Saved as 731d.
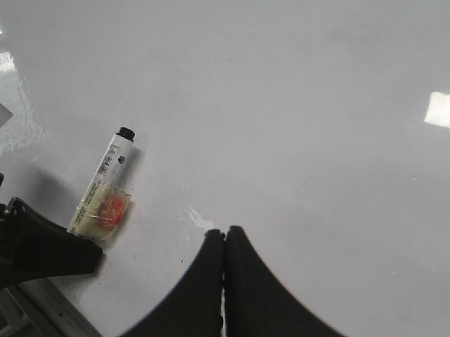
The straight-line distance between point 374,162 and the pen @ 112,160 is 20.7 cm.
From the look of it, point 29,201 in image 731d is 36.3 cm from the camera.
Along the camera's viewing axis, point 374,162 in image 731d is 22.0 cm out.
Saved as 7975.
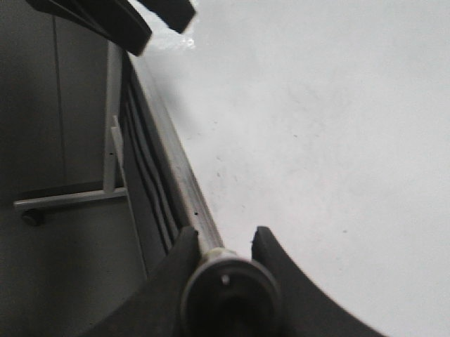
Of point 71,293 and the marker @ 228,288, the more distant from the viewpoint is point 71,293.
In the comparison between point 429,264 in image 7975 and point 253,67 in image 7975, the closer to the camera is point 429,264 in image 7975.
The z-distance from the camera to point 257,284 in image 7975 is 7.9 cm.
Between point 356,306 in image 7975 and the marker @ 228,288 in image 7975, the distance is 16.8 cm.
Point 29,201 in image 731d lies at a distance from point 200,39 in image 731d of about 24.3 cm.
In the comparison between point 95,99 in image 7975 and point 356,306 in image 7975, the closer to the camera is point 356,306 in image 7975.
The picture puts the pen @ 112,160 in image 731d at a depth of 29.6 cm.
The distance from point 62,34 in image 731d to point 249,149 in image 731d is 30.8 cm.
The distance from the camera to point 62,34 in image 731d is 42.4 cm.
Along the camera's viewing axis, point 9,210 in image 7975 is 112.5 cm out.
